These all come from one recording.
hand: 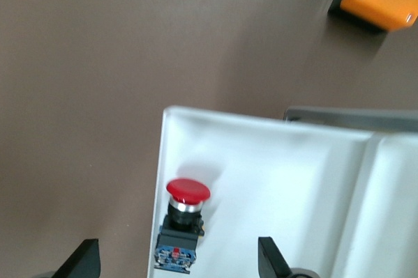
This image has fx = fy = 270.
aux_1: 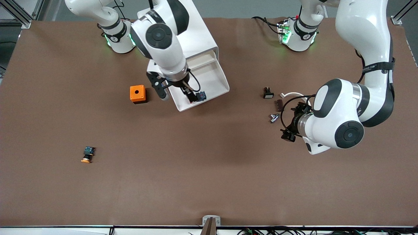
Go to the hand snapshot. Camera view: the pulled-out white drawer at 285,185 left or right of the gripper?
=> Right.
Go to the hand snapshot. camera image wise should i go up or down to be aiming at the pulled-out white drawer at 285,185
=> Up.
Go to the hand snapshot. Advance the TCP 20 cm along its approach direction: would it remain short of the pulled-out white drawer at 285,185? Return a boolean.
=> False
